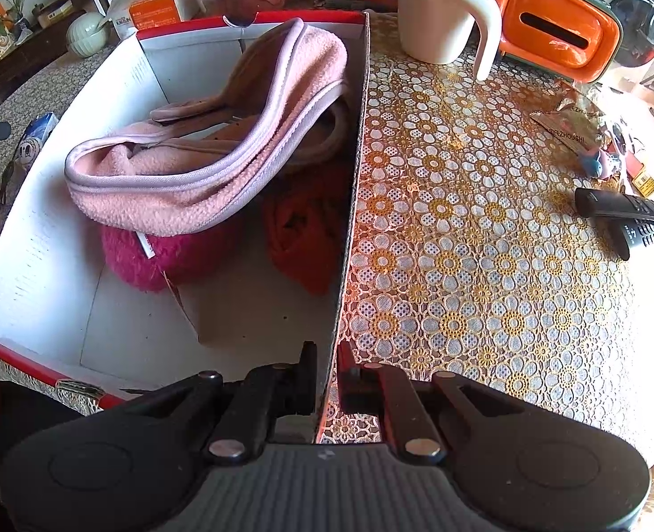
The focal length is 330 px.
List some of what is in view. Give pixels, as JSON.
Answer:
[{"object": "box", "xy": [30, 249]}, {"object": "pink hat", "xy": [204, 160]}]

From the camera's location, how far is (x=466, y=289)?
195mm

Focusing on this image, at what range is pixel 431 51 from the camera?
0.920 feet

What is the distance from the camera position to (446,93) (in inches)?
10.51

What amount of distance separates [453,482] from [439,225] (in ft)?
0.62

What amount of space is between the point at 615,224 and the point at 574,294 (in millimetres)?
87

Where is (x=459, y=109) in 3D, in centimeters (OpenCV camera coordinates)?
(11.8, -14.3, 25.7)

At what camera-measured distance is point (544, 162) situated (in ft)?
0.75

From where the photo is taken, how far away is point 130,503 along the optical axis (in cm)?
3.7

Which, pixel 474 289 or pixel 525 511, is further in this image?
pixel 474 289

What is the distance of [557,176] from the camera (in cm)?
22.3

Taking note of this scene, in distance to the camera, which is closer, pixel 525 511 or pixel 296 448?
pixel 525 511

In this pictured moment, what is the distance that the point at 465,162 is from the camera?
0.23 meters

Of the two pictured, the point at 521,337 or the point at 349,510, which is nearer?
the point at 349,510

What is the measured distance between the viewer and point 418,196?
0.23 m

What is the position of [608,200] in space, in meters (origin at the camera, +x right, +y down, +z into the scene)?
(0.234, -0.057, 0.198)

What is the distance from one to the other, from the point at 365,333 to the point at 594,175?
0.26 m

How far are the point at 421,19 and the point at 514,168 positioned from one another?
0.614 ft
